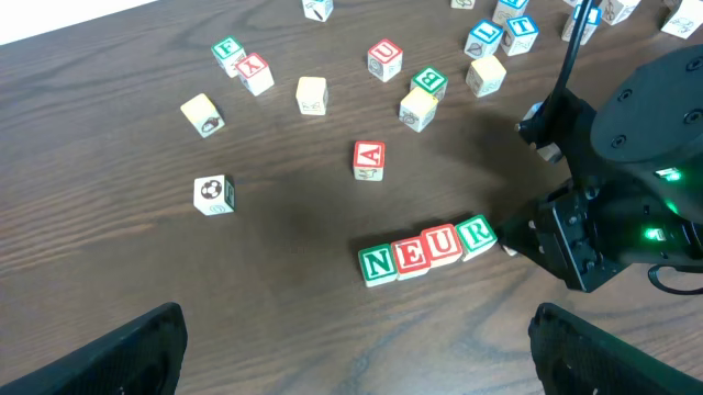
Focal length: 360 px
Q: Along the line the hand is pointing, how far ahead of the fingertips does the block near 385,56 lie, in centimeters? Use a full sentence.
A: The axial distance from the jaws to the block near 385,56 is 36.7 cm.
Q: What is the Euclidean distance from the gripper fingertips to the white cube near 484,34, in centimeters? Use a full sentence.
A: Measured at the fingertips, my distance to the white cube near 484,34 is 42.0 cm.
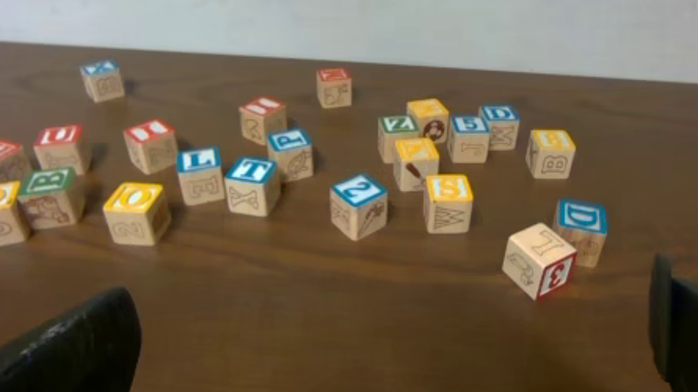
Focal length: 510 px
Q: Along the line the hand is pointing, how far ahead of the fingertips does the yellow-faced cube near 549,156 lie, in centimeters? Use a full sentence.
A: The axial distance from the jaws to the yellow-faced cube near 549,156 is 29.8 cm.
Q: What is the Euclidean distance from the gripper fingertips to the wooden cube near 540,256, in centimeters? Use a full sentence.
A: Measured at the fingertips, my distance to the wooden cube near 540,256 is 22.9 cm.
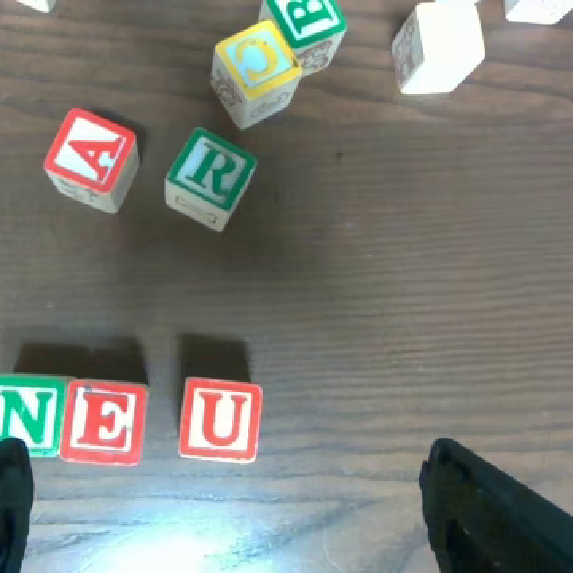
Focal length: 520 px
Q: Along the line the hand is pointing, how far ahead of the fingertips does the red-drawn cube near 109,405 lie, in centimeters? Use a full sentence.
A: The axial distance from the jaws to the red-drawn cube near 109,405 is 8.8 cm.
Q: What is the Euclidean distance from the gripper fingertips to the white cube near 436,42, in centimeters? Use a full sentence.
A: Measured at the fingertips, my distance to the white cube near 436,42 is 22.3 cm.
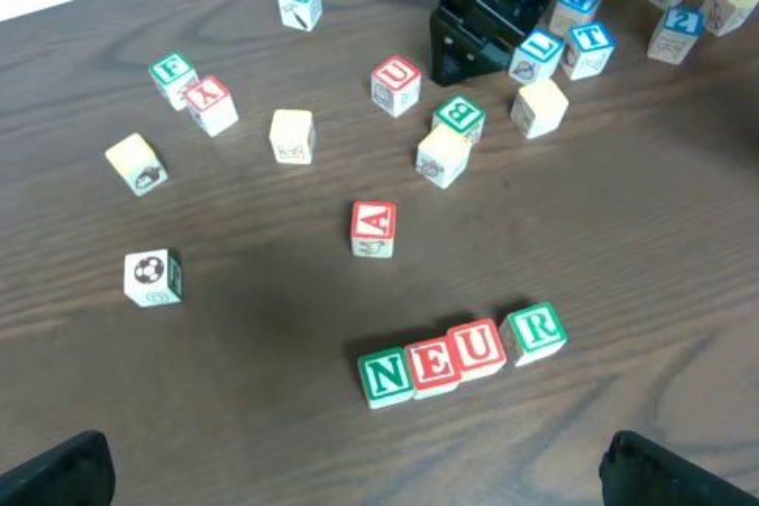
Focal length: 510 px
Q: Along the line the hand is pointing, how far ahead of the fingertips does the wooden cube near 131,156 lie, in centimeters? Use a full sentence.
A: The axial distance from the jaws to the wooden cube near 131,156 is 32.0 cm.
Q: What is the Euclidean distance from the gripper fingertips to the white cube near 208,96, in centimeters? Use a full sentence.
A: Measured at the fingertips, my distance to the white cube near 208,96 is 38.2 cm.
